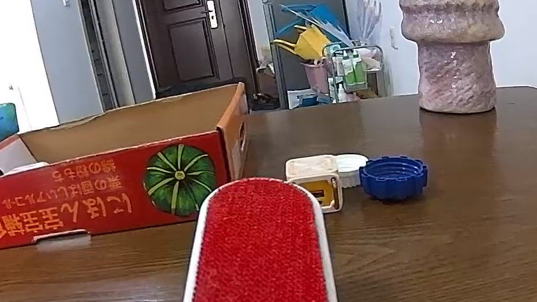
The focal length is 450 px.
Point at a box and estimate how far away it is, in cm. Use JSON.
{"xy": [139, 166], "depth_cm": 33.6}
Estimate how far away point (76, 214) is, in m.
0.36
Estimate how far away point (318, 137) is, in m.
0.51
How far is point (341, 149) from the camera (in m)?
0.46
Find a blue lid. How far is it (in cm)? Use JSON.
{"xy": [390, 179], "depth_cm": 31.9}
